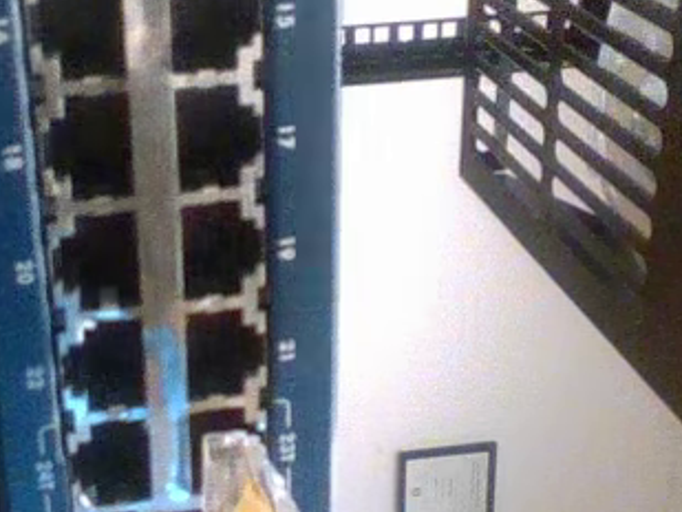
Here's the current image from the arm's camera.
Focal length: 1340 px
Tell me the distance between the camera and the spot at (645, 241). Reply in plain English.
The depth is 44.9 cm.
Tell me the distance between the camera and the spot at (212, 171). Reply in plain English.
The depth is 15.9 cm.
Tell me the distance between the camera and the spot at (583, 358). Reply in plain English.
The depth is 438.9 cm.
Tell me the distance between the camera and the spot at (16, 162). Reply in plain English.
The depth is 15.1 cm.
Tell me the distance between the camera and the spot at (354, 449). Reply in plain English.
The depth is 435.1 cm.
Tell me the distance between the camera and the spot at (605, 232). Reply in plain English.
The depth is 48.2 cm.
